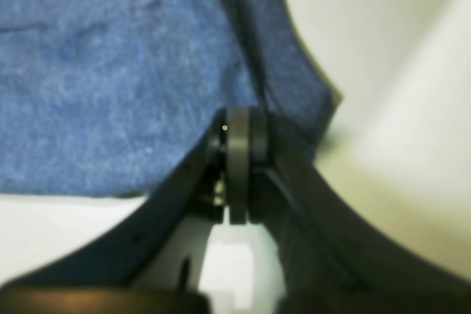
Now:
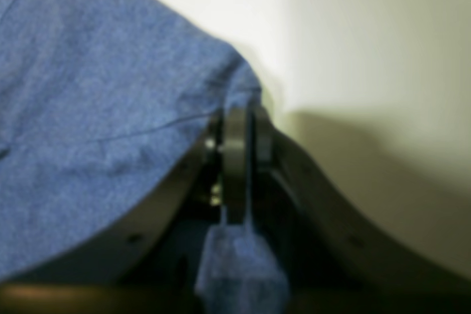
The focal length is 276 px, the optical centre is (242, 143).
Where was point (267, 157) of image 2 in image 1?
on the gripper
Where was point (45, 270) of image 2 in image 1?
on the gripper
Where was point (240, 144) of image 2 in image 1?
moved
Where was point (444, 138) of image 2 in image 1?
out of view
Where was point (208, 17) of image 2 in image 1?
out of view
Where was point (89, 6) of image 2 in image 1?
out of view
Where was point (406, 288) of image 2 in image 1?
on the gripper
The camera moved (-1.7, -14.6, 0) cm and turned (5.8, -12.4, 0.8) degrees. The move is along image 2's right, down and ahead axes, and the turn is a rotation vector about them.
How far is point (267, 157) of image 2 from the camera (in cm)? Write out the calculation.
In image 1: it moves with the camera, so can't triangulate
Depth by eye ≈ 8.7 cm
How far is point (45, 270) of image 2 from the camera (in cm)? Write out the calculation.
In image 1: it moves with the camera, so can't triangulate
Depth by eye ≈ 4.8 cm
